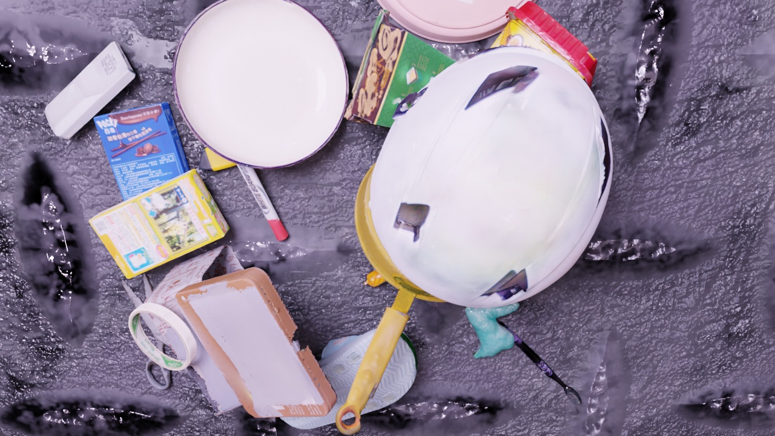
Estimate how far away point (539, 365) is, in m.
0.79
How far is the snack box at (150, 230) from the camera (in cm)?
67.7
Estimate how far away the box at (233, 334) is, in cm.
65.2
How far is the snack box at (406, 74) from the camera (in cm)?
61.1
